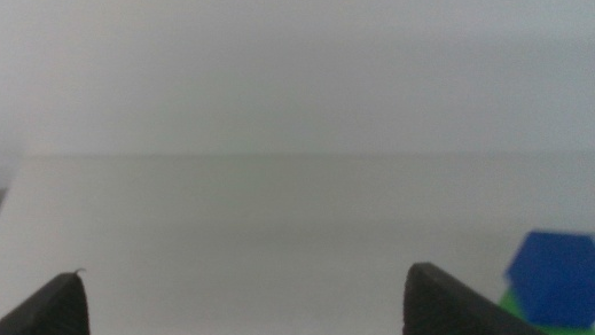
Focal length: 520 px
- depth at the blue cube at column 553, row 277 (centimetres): 36.8
